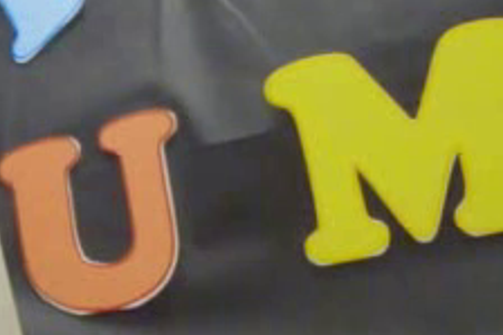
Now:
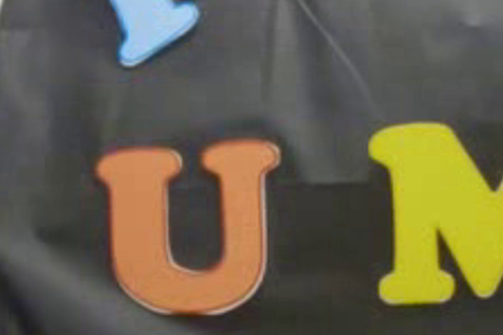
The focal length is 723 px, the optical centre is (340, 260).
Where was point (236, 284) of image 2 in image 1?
[153, 269]
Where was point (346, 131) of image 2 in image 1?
[242, 81]
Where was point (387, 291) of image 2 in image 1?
[315, 251]
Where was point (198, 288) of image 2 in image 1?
[114, 281]
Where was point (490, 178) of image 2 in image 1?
[406, 103]
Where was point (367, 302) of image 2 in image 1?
[296, 267]
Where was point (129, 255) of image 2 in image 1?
[40, 257]
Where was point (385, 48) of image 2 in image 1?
out of view
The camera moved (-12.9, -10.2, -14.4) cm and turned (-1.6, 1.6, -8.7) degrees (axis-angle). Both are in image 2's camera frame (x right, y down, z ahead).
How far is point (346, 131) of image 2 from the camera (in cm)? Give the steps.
In image 1: (242, 81)
Lens distortion: too large to triangulate
Depth ≈ 112.0 cm
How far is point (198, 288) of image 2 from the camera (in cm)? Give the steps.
In image 1: (114, 281)
Lens distortion: too large to triangulate
Depth ≈ 114.0 cm
